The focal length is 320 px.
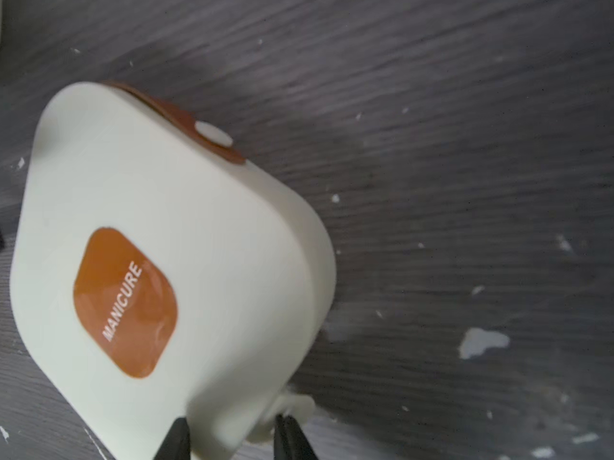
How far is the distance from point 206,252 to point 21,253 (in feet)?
0.267

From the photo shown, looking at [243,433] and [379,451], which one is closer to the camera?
[243,433]

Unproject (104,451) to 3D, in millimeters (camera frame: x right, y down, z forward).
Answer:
(-106, 110, 148)

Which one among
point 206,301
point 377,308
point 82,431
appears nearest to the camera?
point 206,301

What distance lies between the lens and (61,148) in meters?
0.085

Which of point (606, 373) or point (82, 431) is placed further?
point (82, 431)

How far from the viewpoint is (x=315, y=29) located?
90 mm

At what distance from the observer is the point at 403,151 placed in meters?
0.089

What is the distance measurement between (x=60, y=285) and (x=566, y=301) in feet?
0.457

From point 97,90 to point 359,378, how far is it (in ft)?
0.355

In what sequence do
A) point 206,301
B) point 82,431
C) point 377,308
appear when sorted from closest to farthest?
1. point 206,301
2. point 377,308
3. point 82,431

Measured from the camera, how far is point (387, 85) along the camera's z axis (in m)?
0.088

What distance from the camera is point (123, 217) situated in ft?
0.266

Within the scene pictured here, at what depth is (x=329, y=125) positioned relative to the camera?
0.305 feet

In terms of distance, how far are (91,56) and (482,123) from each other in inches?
5.16

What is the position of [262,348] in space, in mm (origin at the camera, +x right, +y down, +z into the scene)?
(-11, 26, 74)

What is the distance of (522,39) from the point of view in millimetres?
80

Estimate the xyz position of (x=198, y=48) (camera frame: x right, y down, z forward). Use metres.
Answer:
(-0.035, -0.054, 0.100)

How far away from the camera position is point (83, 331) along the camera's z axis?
0.092 m

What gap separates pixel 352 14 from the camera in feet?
0.287

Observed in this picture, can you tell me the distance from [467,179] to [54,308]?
0.425 ft
